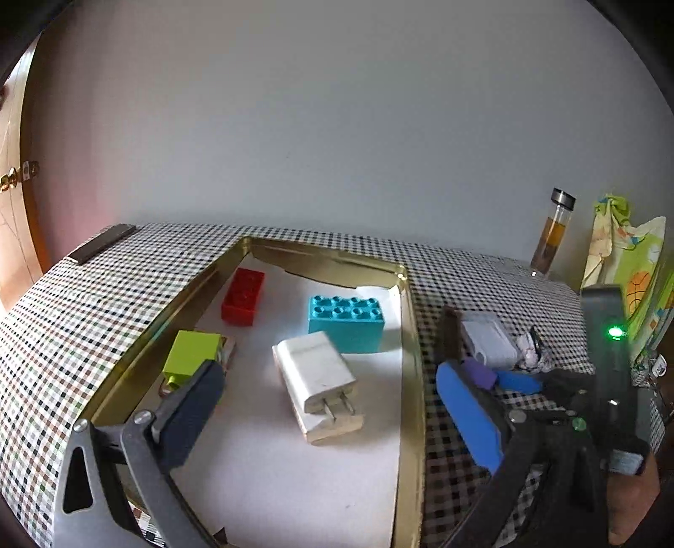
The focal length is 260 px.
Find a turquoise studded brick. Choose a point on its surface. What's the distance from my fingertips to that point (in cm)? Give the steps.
Where the fingertips would meet: at (329, 354), depth ~ 13.1 cm
Turquoise studded brick: at (352, 322), depth ~ 20.3 cm
Forward = object depth - fingertip depth = 20.3 - 13.1 = 7.2 cm
Right of the fingertips ~ 1.8 cm
Down from the fingertips ~ -0.7 cm
Total distance = sqrt(forward**2 + right**2 + down**2) = sqrt(7.2**2 + 1.8**2 + (-0.7)**2) = 7.5 cm
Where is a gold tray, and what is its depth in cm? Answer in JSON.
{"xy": [134, 373], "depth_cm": 13.5}
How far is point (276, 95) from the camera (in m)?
0.344
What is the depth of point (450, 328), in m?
0.251
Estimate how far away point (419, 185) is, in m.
0.434
